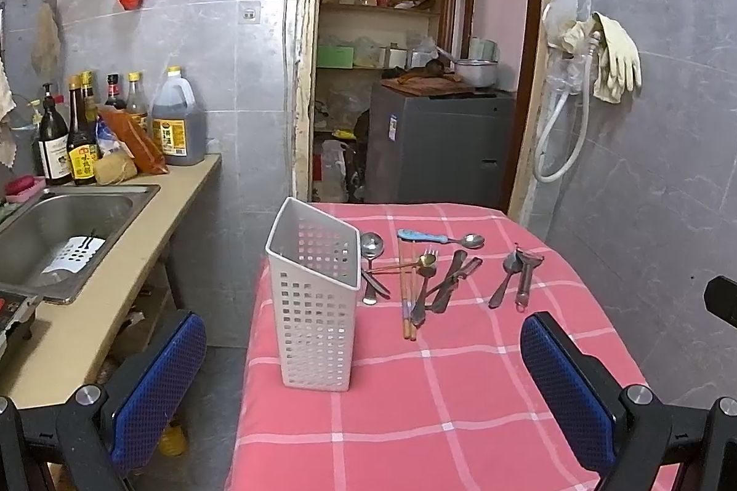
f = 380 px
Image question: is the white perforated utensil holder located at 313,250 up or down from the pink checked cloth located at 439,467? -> up
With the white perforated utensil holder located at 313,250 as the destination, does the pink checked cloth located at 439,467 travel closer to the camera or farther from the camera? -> farther
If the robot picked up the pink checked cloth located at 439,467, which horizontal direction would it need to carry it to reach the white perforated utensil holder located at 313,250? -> left
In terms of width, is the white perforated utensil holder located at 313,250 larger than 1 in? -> yes
